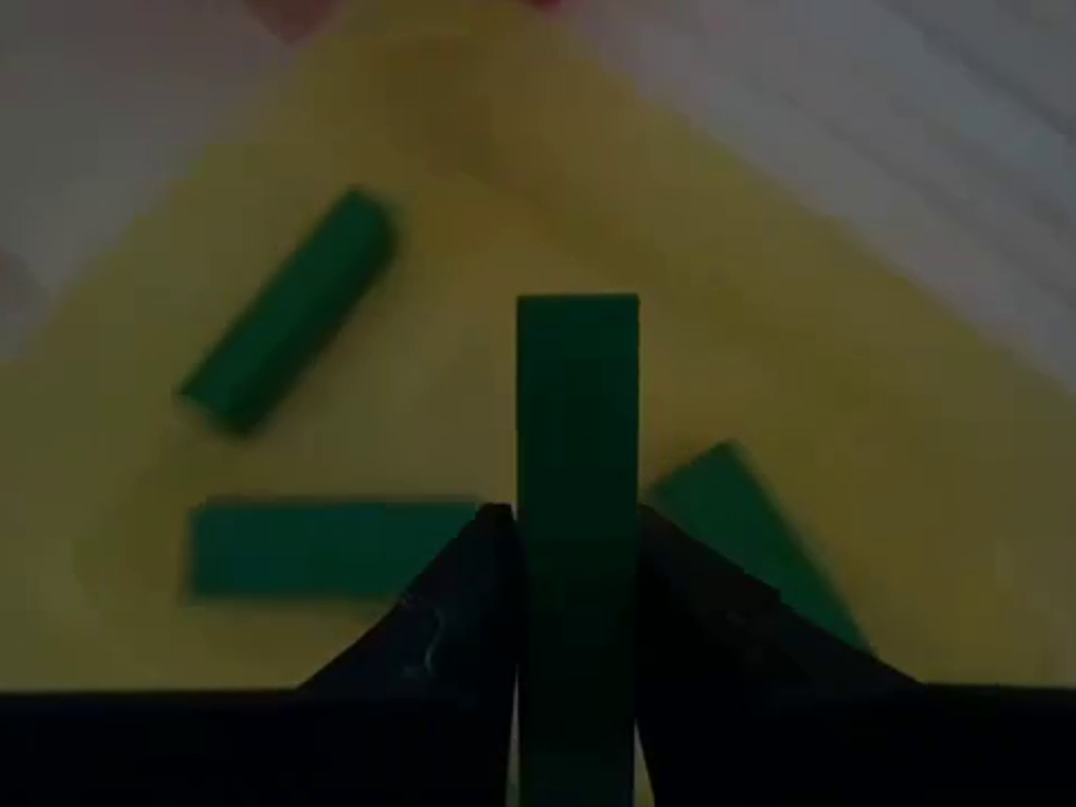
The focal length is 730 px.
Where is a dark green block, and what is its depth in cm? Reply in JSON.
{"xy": [285, 326], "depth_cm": 19.3}
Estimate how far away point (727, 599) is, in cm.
7.4
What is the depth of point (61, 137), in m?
0.231
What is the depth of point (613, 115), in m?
0.237
